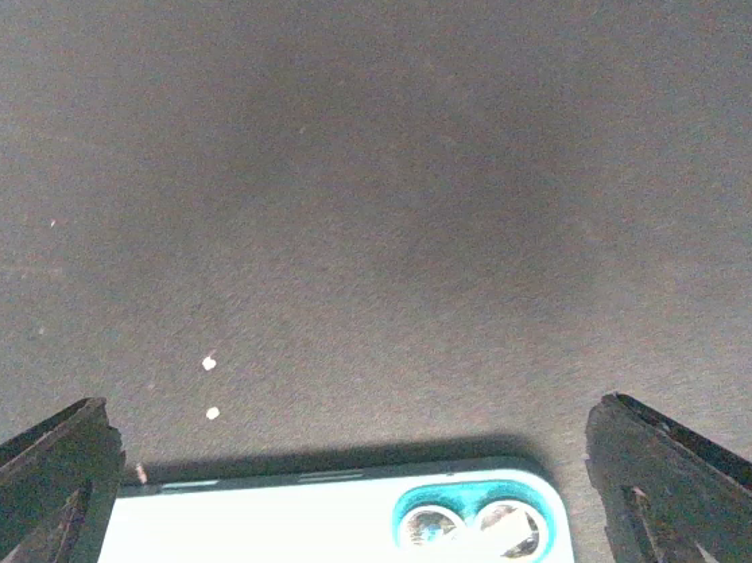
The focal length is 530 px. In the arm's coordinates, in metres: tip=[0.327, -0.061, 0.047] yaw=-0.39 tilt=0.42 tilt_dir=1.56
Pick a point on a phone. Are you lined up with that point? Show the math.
Phone: pixel (480, 509)
Where the gripper would land: (377, 362)
Error right in the picture ~ 0.026 m
Error up in the picture ~ -0.034 m
Picture right, in the arm's axes = (cos(yaw), sin(yaw)) = (cos(-0.39), sin(-0.39)) = (0.925, -0.380)
Picture up, in the arm's axes = (-sin(yaw), cos(yaw)) = (0.380, 0.925)
Move = error right * picture right + error up * picture up = 0.026 * (0.925, -0.380) + (-0.034) * (0.380, 0.925) = (0.011, -0.041) m
Target = tip + move = (0.327, -0.061) + (0.011, -0.041) = (0.338, -0.102) m
Distance to move = sqrt(0.011**2 + (-0.041)**2) = 0.042 m
Lined up (within 0.02 m)? 0.042 >= 0.02, so no
